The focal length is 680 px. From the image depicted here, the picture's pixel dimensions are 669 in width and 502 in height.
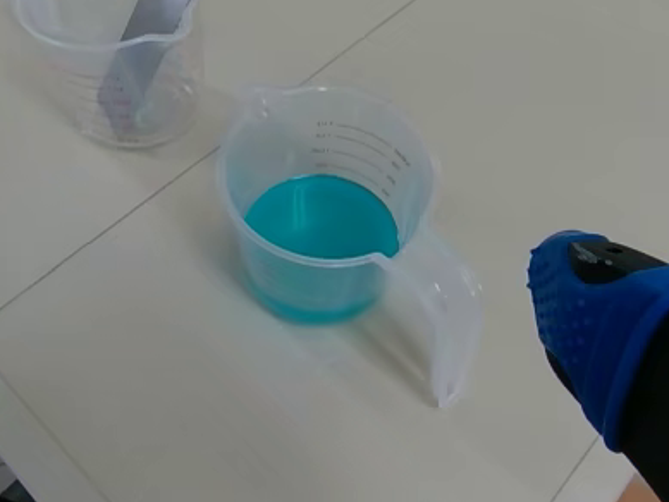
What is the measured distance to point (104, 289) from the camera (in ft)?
1.130

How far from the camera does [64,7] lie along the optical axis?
1.189 feet

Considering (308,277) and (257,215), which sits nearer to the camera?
(308,277)

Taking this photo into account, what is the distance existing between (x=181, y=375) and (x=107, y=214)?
10.4cm

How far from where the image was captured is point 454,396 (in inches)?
12.73

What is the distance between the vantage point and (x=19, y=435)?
0.305 meters

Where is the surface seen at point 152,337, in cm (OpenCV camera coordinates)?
(-9.0, 4.3, 33.3)

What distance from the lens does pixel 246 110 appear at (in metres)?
0.300

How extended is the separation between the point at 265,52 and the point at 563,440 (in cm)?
29.0

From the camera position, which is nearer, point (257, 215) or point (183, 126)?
point (257, 215)

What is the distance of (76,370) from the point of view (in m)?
0.322

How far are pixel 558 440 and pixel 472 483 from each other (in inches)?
1.87

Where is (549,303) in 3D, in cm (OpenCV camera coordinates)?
(3.5, 0.8, 11.0)

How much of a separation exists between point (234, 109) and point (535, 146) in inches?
7.22

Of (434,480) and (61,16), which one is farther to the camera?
(61,16)

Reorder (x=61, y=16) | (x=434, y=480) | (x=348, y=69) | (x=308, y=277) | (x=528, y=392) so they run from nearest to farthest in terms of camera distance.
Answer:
1. (x=308, y=277)
2. (x=434, y=480)
3. (x=528, y=392)
4. (x=61, y=16)
5. (x=348, y=69)

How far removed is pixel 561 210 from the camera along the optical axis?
38.5 cm

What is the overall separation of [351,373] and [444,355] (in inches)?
2.15

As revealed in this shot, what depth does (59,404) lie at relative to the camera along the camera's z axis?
12.33 inches

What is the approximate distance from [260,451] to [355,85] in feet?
0.762

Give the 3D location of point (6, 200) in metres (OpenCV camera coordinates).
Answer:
(-0.182, -0.028, 0.368)

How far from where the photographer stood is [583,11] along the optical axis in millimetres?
469

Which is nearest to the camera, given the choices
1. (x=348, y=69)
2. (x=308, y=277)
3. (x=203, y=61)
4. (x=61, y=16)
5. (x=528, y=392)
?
(x=308, y=277)
